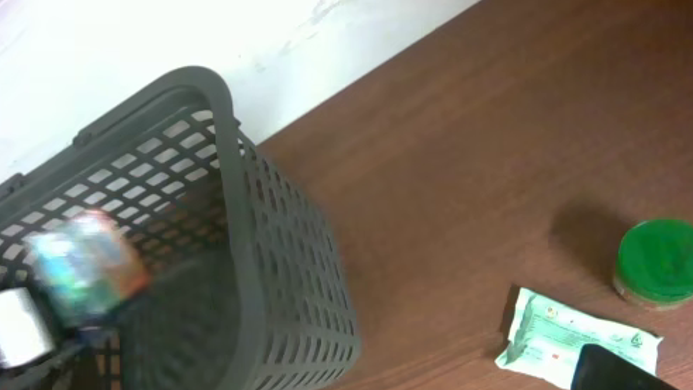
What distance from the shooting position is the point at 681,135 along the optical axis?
0.47 meters

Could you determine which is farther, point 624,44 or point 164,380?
point 164,380

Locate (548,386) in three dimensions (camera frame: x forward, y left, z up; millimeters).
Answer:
(442, -197, -187)

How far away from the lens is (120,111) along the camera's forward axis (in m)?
0.43

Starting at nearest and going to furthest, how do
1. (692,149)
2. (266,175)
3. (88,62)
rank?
(266,175) → (692,149) → (88,62)

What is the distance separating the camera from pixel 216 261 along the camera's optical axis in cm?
64.2

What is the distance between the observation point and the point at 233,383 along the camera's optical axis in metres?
0.28

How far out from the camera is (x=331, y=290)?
47.8 cm

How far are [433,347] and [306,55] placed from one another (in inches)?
15.79

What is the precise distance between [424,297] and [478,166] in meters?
0.17

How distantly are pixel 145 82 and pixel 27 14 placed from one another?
137mm

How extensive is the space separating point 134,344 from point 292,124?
15.67 inches

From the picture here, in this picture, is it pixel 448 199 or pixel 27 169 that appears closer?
pixel 448 199

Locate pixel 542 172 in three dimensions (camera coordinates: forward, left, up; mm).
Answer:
(518, -222, 25)

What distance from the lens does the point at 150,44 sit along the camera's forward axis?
52.5cm

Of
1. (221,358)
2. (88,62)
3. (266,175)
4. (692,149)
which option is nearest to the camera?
(266,175)

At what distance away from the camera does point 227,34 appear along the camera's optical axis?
54.9 cm

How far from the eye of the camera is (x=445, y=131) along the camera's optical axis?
58.9 centimetres

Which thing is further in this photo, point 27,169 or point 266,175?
point 27,169

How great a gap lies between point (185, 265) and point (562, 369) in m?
0.50

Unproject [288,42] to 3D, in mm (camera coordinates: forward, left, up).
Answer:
(590, 75, 196)

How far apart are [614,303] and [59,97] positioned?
65.3 cm

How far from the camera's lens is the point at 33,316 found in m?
0.32
